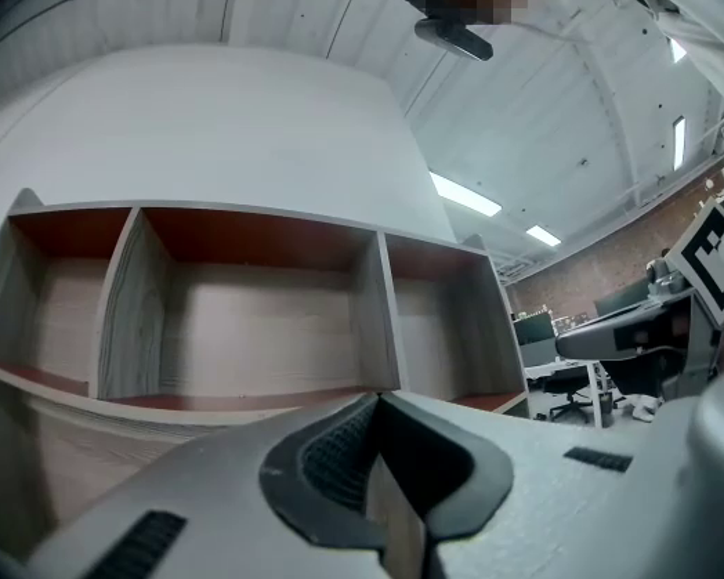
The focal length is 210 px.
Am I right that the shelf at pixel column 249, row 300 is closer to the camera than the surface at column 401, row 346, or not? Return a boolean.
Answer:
false
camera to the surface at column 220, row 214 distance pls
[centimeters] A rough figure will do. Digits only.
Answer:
23
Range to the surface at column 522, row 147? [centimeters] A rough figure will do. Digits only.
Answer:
150
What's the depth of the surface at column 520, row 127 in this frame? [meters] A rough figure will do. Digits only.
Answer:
1.33
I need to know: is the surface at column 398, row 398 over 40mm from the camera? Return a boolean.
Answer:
true
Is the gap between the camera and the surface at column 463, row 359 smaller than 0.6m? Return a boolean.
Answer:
true
